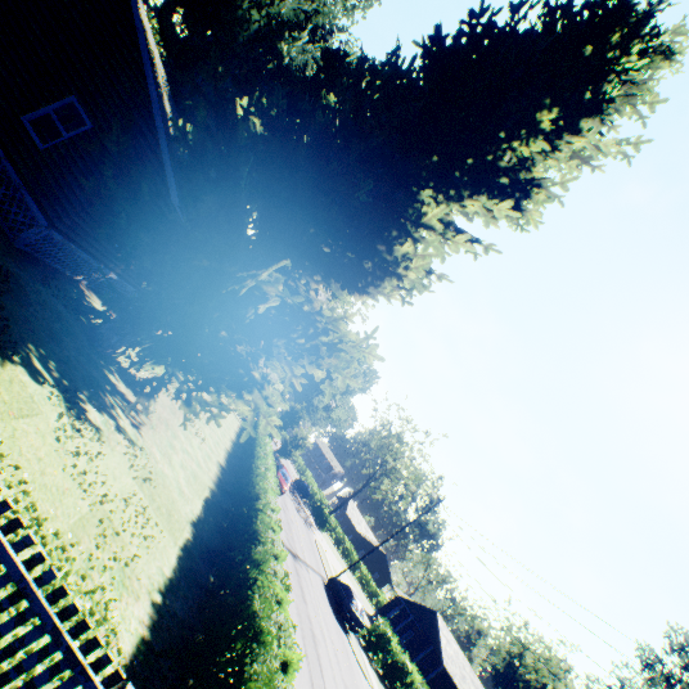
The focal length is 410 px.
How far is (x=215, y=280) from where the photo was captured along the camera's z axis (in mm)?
10990

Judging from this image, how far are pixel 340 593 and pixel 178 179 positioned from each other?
92.5 feet

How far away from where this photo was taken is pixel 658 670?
46.2m

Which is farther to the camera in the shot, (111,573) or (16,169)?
(16,169)

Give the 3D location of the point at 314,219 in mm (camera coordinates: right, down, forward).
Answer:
(-946, -3809, 12683)

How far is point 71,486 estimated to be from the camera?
7231 mm

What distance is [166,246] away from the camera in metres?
11.1

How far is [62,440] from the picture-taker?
7846 mm

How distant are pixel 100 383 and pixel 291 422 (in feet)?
151

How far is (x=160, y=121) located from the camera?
11819mm

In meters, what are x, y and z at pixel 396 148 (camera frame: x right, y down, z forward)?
(1.59, -6.05, 13.00)

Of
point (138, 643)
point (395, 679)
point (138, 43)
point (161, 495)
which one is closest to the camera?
point (138, 643)

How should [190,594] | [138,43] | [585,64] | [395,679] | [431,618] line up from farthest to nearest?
[431,618], [395,679], [585,64], [138,43], [190,594]

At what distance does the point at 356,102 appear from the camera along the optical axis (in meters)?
12.1

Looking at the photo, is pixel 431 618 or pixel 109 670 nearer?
pixel 109 670

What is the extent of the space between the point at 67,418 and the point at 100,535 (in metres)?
2.76

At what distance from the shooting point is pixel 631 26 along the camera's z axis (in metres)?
15.6

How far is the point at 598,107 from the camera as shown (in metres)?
14.9

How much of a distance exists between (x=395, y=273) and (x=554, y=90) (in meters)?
8.17

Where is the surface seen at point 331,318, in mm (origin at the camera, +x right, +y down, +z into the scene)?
(-465, -842, 13489)

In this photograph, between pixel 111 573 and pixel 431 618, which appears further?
pixel 431 618

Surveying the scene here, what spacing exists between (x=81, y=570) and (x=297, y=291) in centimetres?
1130

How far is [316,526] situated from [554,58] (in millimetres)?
53474
